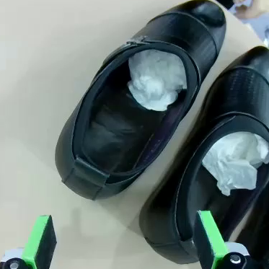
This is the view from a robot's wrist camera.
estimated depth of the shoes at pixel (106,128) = 23.4 centimetres
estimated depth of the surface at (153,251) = 25.1 centimetres
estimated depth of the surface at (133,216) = 25.4 centimetres
